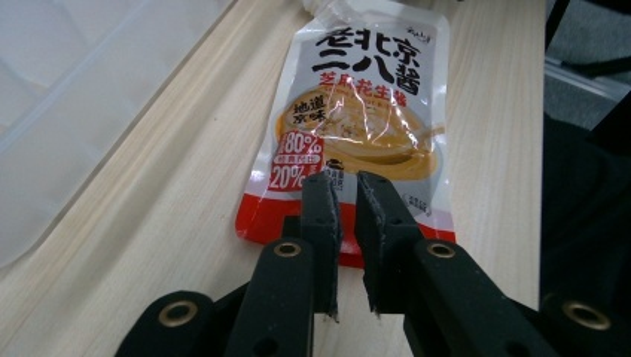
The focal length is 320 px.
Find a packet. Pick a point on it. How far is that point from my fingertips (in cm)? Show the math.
Where the fingertips would meet: at (343, 200), depth ≈ 11.4 cm
Packet: at (357, 113), depth ≈ 15.4 cm
Ahead = object depth - fingertip depth = 15.4 - 11.4 = 4.0 cm
Right of the fingertips ≈ 1.1 cm
Down from the fingertips ≈ -3.8 cm
Total distance = √(ahead² + right² + down²) = √(4.0² + 1.1² + (-3.8)²) = 5.6 cm
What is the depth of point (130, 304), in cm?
12.2
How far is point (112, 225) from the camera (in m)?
0.134
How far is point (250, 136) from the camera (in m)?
0.161
